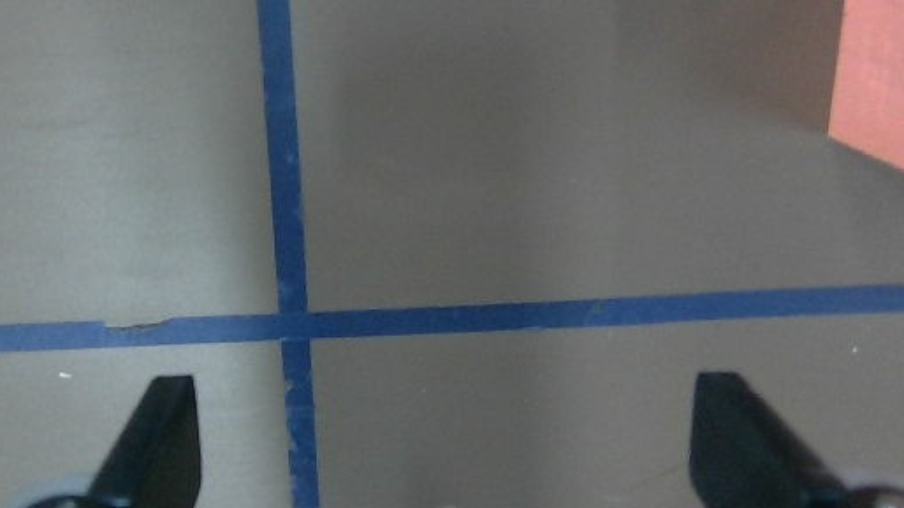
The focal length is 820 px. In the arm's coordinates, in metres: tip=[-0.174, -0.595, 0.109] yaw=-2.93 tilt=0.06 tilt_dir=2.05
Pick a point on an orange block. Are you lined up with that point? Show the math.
Orange block: pixel (883, 81)
Spot straight below the gripper: (420, 223)
Error right in the picture ≈ 0.129 m
Error up in the picture ≈ 0.047 m
Picture right, in the arm's axes = (cos(yaw), sin(yaw)) = (cos(-2.93), sin(-2.93)) = (-0.978, -0.210)
Picture up, in the arm's axes = (-sin(yaw), cos(yaw)) = (0.210, -0.978)
Move = error right * picture right + error up * picture up = 0.129 * (-0.978, -0.210) + 0.047 * (0.210, -0.978) = (-0.116, -0.073) m
Goal = tip + move = (-0.174, -0.595) + (-0.116, -0.073) = (-0.290, -0.668) m
Distance to move = sqrt((-0.116)^2 + (-0.073)^2) = 0.137 m
Lined up (within 0.02 m)? 0.137 >= 0.02, so no
